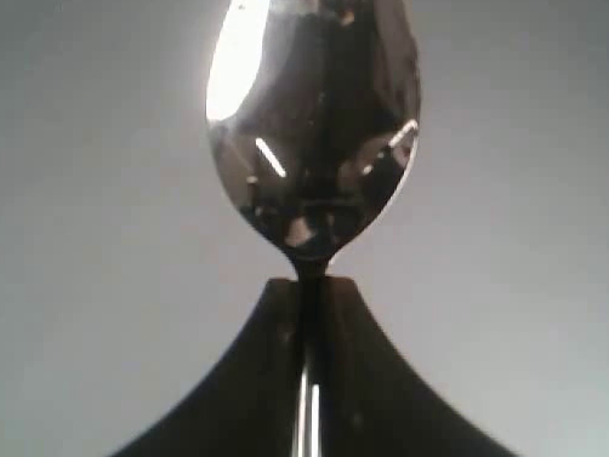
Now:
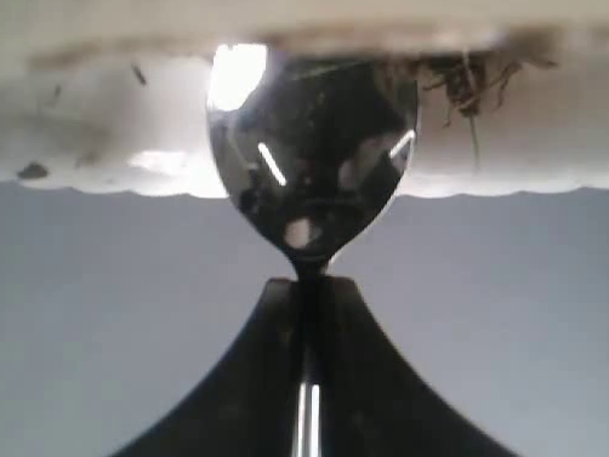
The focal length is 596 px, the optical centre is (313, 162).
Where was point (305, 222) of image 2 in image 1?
moved
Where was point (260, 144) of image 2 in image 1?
moved
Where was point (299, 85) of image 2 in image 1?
moved
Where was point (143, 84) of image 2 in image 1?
out of view
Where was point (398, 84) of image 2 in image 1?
moved
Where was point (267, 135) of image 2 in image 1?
moved
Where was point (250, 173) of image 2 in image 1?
moved
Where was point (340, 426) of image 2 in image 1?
on the gripper
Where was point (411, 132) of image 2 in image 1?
moved
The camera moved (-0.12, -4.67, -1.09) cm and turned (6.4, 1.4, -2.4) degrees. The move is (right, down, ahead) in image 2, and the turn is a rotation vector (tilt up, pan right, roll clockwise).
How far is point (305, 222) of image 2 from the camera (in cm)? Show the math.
Same point in image 1: it moved, so can't triangulate
Estimated depth ≈ 11.1 cm
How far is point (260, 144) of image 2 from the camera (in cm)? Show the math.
Same point in image 1: it moved, so can't triangulate
Estimated depth ≈ 11.0 cm
